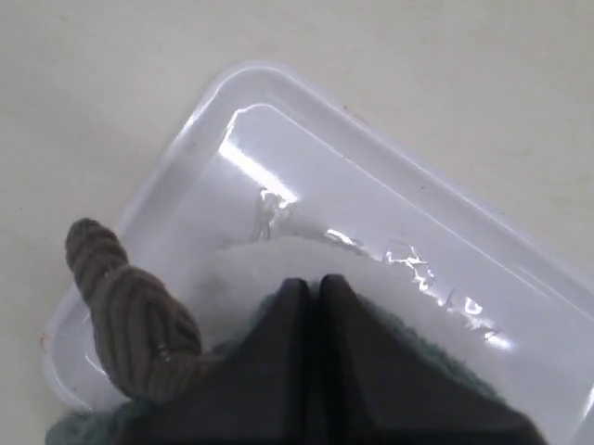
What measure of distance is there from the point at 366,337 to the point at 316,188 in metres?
0.151

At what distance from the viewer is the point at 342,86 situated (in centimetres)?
22.7

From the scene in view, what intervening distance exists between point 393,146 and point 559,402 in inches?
6.02

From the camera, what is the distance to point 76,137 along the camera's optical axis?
0.234 m

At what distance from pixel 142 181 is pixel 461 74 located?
16.9 cm

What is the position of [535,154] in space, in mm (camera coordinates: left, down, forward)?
(-119, -25, 229)

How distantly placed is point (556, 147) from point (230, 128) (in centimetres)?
16.3

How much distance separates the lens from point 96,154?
23.3 cm

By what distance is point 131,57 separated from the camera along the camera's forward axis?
0.761ft

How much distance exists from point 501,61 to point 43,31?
0.754ft

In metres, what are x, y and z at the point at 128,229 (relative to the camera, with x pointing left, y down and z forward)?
(0.085, 0.013, 0.234)

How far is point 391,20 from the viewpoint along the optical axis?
0.229 m

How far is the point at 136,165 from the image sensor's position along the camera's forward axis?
0.764 feet

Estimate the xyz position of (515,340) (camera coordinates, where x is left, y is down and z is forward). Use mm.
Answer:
(-109, 68, 230)

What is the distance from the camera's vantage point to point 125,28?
23.2cm

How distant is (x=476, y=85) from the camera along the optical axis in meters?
0.229

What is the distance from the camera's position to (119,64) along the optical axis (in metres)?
0.232

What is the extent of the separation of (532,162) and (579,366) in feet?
0.343
